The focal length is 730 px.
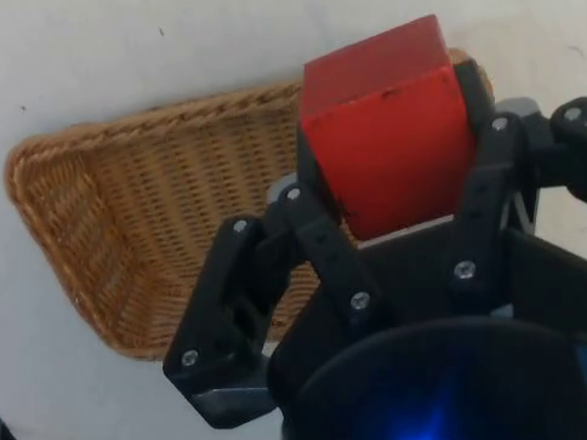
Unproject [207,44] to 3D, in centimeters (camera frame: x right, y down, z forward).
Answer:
(-5.4, -11.1, 46.8)

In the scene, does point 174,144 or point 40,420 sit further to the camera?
point 40,420

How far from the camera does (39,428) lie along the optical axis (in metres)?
0.68

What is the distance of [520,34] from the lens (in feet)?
1.48

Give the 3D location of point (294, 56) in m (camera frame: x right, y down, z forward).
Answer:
(0.000, -0.104, 0.469)

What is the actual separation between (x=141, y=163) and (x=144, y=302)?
11.3 cm

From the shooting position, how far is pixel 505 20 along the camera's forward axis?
1.467 ft

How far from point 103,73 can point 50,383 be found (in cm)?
30.1

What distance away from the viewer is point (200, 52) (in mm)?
472

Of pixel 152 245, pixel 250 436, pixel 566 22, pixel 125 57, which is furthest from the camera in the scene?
pixel 250 436

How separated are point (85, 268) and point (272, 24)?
207 millimetres

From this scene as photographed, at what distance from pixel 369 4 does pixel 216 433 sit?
406 mm

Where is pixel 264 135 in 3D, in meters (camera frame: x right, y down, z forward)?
(-0.019, -0.056, 0.485)

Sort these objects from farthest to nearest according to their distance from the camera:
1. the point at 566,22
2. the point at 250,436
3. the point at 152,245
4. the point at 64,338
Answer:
the point at 250,436 → the point at 64,338 → the point at 152,245 → the point at 566,22

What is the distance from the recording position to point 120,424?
26.29 inches

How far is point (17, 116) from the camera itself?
1.662 feet

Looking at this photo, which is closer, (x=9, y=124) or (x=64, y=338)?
(x=9, y=124)

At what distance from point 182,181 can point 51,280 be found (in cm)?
15.7

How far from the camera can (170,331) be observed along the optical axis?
21.43 inches

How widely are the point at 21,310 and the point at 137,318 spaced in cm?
12.0

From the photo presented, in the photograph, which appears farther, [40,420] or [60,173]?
[40,420]

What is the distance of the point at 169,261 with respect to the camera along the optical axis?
54.5 cm

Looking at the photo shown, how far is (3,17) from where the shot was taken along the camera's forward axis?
18.47 inches
